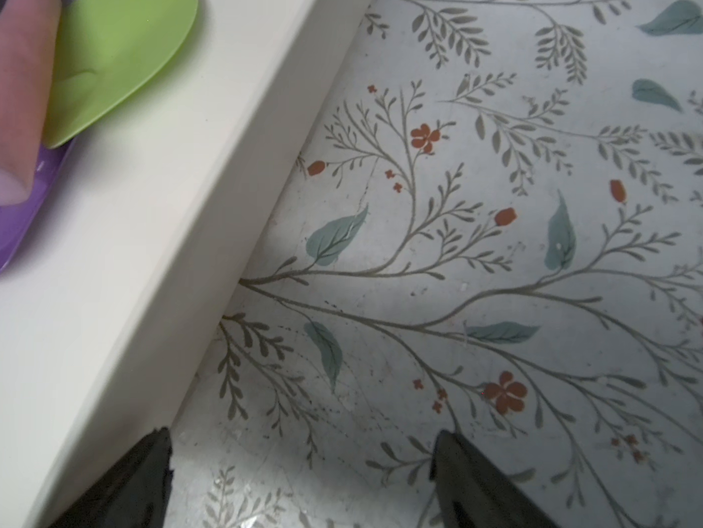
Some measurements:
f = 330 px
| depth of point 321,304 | 14 centimeters |
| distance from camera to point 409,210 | 15 centimeters |
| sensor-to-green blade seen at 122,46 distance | 12 centimeters |
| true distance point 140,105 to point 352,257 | 10 centimeters |
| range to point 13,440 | 9 centimeters |
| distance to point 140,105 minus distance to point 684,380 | -4 centimeters |
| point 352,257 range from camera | 15 centimeters |
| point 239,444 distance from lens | 13 centimeters |
